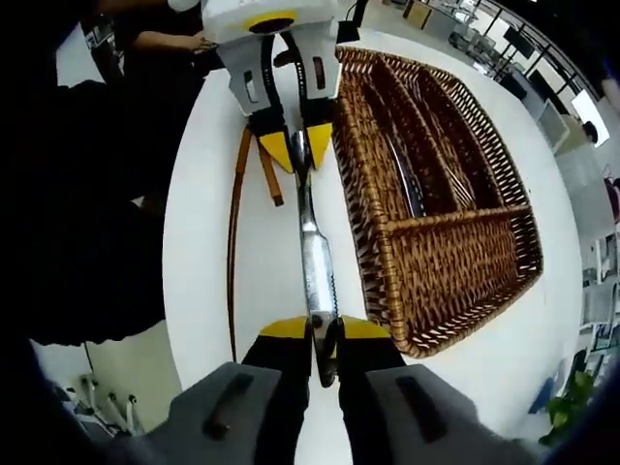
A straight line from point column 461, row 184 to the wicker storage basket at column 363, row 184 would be 15.8 centimeters long.
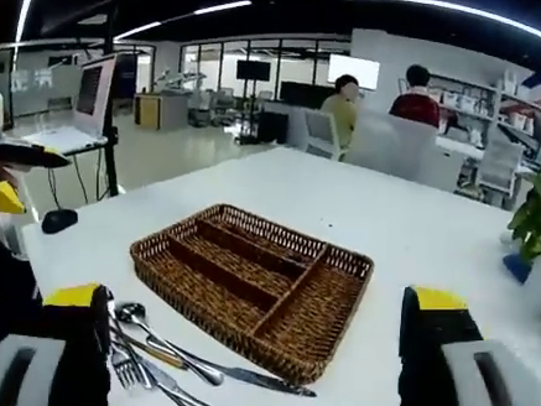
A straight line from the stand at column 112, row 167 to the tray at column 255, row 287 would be 73.3 centimeters long.
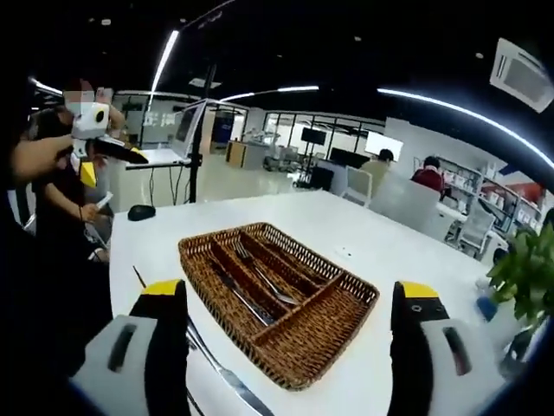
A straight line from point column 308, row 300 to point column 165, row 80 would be 611.4 centimeters long.
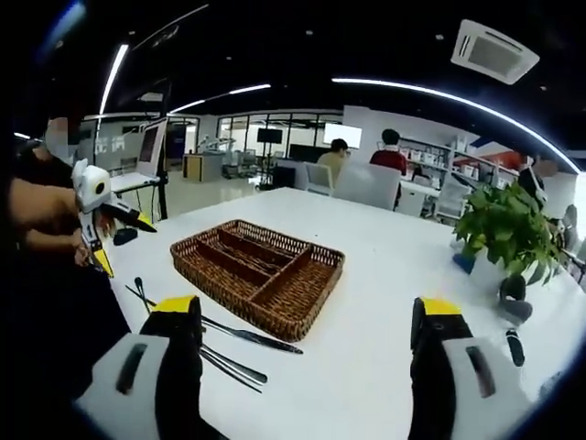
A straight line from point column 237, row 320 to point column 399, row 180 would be 116.0 centimeters long.
